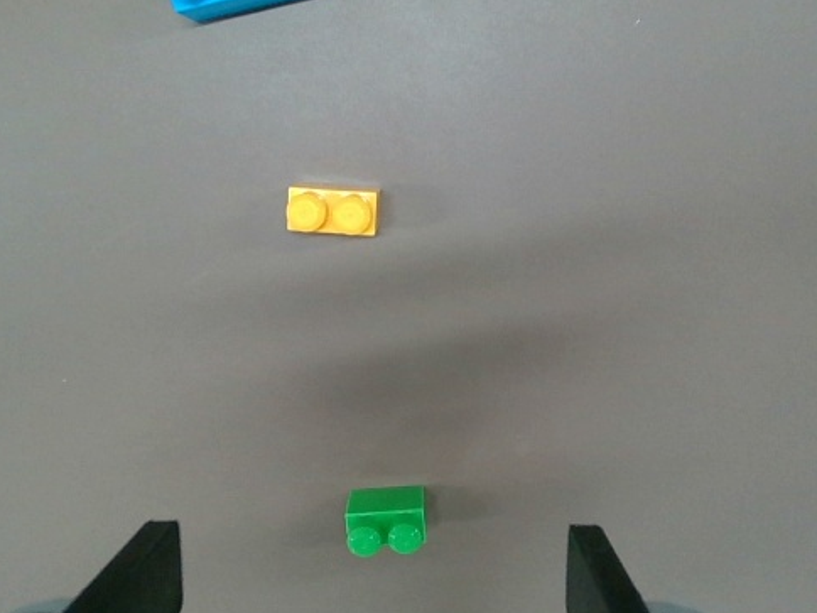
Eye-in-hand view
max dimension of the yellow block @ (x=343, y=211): 6 cm.
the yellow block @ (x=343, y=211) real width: 3 cm.
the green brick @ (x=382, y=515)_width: 6 cm.
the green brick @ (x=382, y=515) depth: 52 cm.
